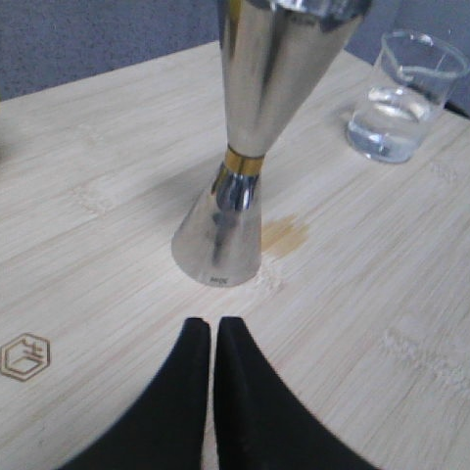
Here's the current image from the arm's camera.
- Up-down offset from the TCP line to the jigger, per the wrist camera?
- 0.069 m up
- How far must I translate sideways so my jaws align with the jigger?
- 0.019 m to the right
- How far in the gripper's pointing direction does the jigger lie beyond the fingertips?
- 0.042 m
